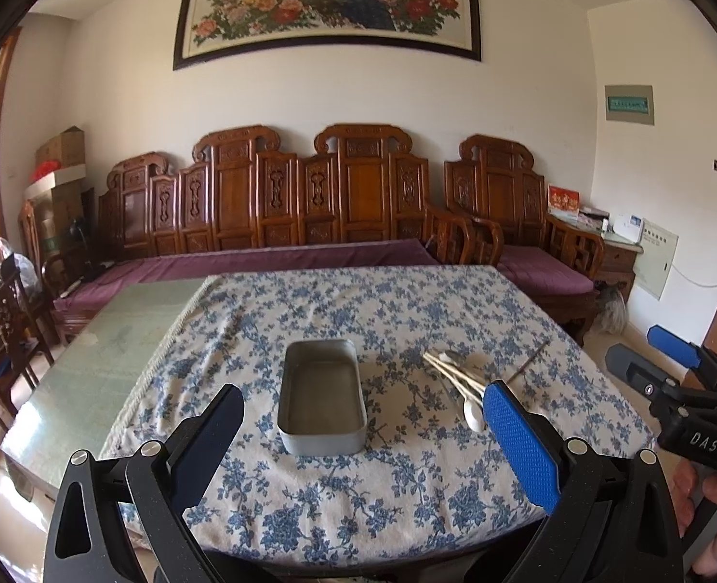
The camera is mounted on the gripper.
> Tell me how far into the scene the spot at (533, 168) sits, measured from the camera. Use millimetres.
1534 mm
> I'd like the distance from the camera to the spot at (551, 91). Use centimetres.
130.3 cm
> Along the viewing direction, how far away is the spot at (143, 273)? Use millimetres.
1236 mm
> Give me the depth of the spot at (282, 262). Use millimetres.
1309 mm
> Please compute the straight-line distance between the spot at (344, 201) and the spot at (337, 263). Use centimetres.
40.6 cm
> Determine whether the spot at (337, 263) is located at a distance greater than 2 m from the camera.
no
